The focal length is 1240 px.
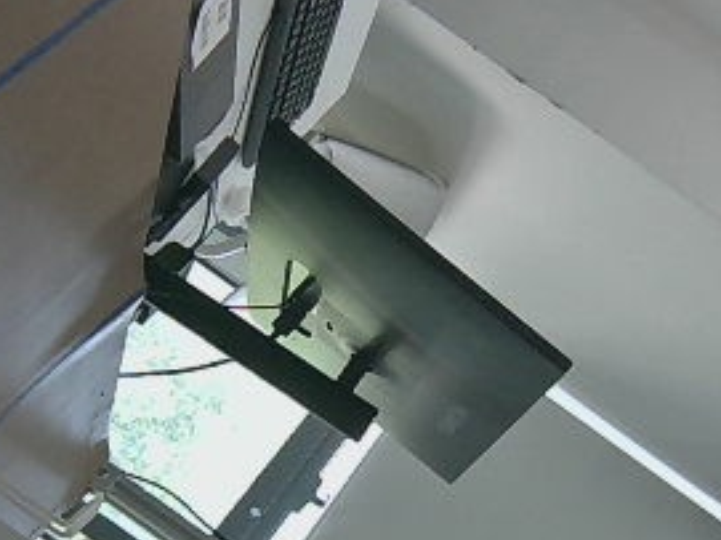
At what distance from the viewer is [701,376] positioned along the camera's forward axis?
2.623 meters

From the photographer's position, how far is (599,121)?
2386 mm

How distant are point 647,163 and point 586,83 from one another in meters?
0.197

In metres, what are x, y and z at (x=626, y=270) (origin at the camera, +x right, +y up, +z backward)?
(0.547, -0.001, -2.548)

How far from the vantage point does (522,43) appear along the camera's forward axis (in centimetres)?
243.0

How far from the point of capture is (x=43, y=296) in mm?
899

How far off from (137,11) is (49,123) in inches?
3.32

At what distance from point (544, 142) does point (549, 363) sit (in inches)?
59.49

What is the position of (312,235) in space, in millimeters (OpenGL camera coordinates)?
(-42, 30, -1108)

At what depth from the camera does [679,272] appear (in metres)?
2.469

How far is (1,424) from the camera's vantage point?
98.6 cm

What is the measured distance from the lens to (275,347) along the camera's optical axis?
123.0 centimetres

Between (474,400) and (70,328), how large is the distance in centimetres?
37.7

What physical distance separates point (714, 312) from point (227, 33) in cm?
169.5

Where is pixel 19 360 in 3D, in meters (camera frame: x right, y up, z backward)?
(-0.255, -0.068, -0.935)

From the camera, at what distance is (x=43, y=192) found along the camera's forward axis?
0.788m

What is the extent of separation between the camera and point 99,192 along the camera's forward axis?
34.52 inches
